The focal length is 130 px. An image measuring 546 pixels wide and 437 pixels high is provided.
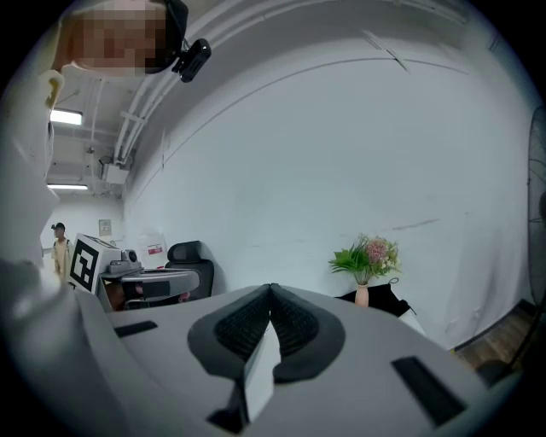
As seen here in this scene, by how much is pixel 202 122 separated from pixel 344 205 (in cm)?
133.7

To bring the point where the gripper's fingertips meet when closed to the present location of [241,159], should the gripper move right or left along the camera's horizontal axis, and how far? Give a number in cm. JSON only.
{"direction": "left", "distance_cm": 19.4}

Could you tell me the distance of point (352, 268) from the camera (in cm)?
41.9

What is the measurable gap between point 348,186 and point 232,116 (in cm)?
93.3

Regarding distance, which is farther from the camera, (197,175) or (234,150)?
(197,175)

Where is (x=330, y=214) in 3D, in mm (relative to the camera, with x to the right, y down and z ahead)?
(266, -26, 564)

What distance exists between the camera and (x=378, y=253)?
35.4cm

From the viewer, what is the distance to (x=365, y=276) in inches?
16.30

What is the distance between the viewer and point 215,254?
33.99 inches

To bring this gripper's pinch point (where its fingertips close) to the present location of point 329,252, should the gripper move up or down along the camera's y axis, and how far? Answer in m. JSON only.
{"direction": "down", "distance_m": 0.097}

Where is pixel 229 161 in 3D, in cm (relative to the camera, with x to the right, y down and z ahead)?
(-29.3, -39.3, 79.5)

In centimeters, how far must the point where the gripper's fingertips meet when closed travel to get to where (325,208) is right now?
54.0

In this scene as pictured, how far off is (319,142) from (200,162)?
2.925 feet

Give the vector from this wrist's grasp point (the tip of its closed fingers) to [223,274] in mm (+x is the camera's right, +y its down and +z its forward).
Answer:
(-338, 328, 732)

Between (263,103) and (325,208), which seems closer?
(325,208)

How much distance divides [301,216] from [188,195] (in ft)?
3.177

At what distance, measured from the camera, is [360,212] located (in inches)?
20.03

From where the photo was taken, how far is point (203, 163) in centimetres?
90.4

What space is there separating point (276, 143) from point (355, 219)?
0.566 meters

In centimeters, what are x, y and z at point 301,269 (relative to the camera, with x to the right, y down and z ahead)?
(14.6, 24.9, 62.4)

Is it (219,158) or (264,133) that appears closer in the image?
(264,133)

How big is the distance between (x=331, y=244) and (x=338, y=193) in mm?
238

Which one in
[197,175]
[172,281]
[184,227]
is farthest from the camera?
[184,227]

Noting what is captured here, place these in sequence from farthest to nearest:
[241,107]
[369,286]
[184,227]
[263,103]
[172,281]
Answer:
[184,227] → [241,107] → [263,103] → [369,286] → [172,281]

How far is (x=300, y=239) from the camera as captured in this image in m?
0.624

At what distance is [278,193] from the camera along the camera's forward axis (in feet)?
2.180

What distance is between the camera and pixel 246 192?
0.746m
